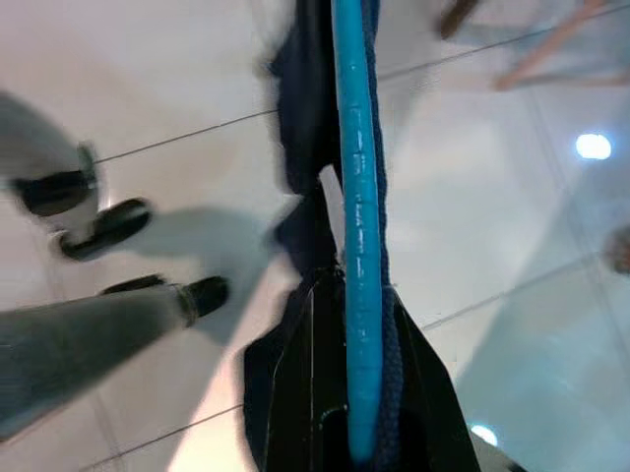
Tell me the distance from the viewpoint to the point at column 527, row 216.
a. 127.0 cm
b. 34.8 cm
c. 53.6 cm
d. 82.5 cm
d
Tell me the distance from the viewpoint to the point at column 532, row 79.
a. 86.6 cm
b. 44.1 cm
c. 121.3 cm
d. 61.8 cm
a
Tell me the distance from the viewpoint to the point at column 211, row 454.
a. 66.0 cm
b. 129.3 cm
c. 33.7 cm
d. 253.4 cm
a
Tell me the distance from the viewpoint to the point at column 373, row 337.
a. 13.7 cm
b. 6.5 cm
b
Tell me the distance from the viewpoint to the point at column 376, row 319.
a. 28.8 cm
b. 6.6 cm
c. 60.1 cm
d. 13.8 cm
b
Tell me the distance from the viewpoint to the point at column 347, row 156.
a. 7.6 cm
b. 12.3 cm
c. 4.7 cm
a
